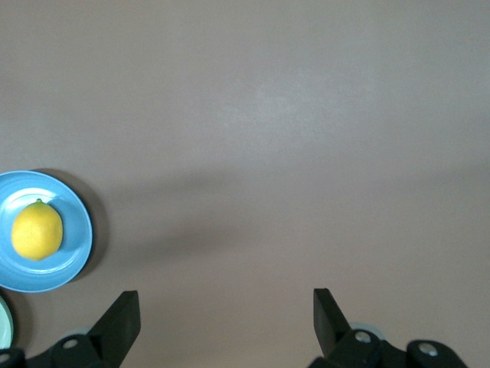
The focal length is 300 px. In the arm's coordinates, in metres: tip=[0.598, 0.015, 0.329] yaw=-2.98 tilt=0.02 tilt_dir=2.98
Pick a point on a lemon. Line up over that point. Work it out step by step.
Lemon: at (38, 225)
Going straight down, the gripper lands at: (234, 196)
Gap right in the image ≈ -0.288 m
Gap up in the image ≈ -0.030 m
Image right, in the arm's axes = (cos(yaw), sin(yaw)) = (cos(-2.98), sin(-2.98)) = (-0.987, -0.161)
Image up, in the arm's axes = (-sin(yaw), cos(yaw)) = (0.161, -0.987)
Move = gap right × image right + gap up × image up = -0.288 × (-0.987, -0.161) + (-0.030) × (0.161, -0.987) = (0.279, 0.076) m
Target = tip + move = (0.598, 0.015) + (0.279, 0.076) = (0.877, 0.091) m
Length of the move = √(0.279² + 0.076²) = 0.289 m
Lined up already (within 0.02 m)? 0.289 ≥ 0.02, so no
